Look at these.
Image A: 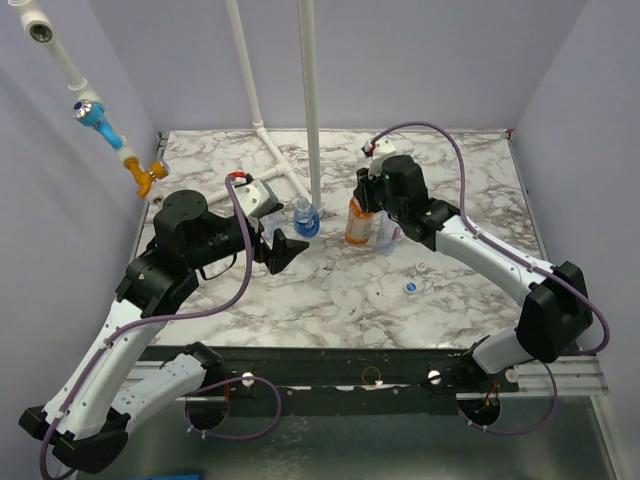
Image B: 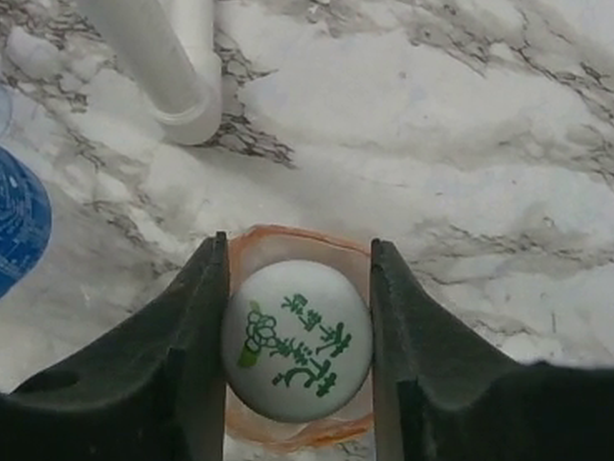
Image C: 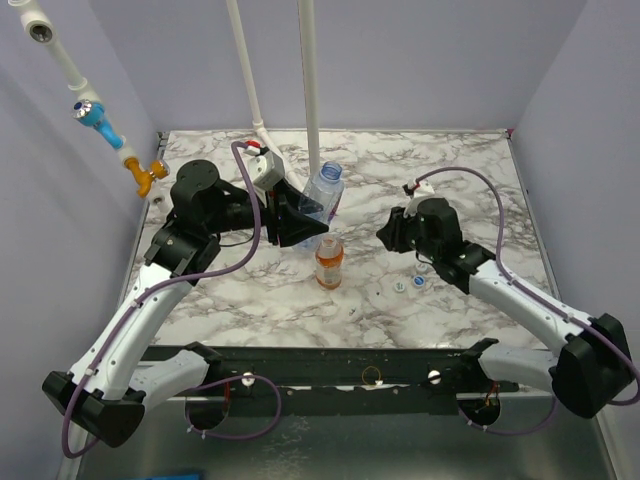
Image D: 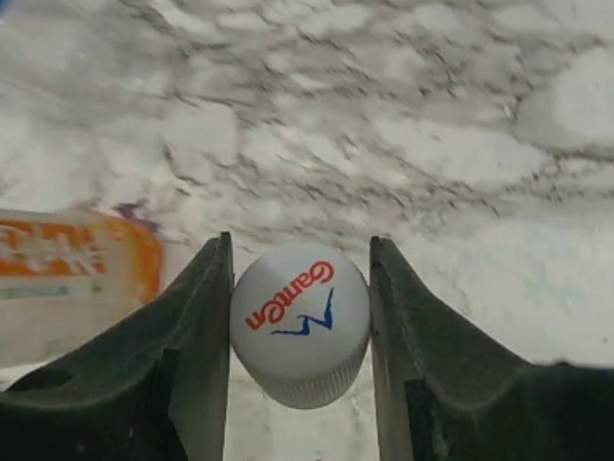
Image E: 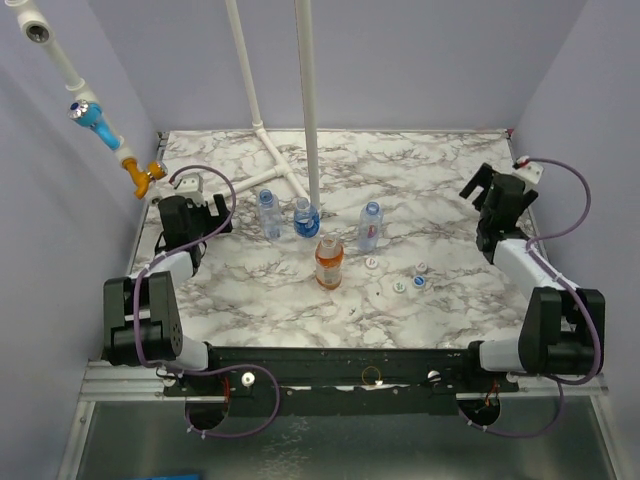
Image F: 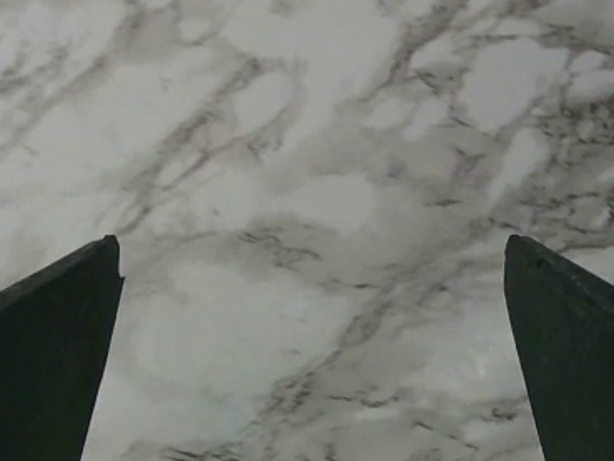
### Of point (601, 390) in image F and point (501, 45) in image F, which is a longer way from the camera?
point (501, 45) in image F

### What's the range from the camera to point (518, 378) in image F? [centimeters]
27.5 cm

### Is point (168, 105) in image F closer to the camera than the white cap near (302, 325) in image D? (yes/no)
no

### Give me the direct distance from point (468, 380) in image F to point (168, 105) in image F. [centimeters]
21.1 cm

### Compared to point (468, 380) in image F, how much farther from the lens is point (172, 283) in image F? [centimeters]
4.7 cm

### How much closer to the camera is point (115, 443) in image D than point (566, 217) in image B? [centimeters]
27.9 cm

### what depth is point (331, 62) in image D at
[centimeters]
30.3 cm

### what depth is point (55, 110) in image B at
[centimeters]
37.0 cm

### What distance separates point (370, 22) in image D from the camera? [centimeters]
29.8 cm

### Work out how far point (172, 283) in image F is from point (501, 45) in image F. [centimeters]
20.3 cm

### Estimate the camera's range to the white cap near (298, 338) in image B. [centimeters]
12.1 cm

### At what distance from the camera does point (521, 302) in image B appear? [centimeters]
34.3 cm

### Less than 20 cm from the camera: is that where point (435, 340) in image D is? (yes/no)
yes

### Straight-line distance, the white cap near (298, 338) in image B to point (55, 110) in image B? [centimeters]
30.0 cm

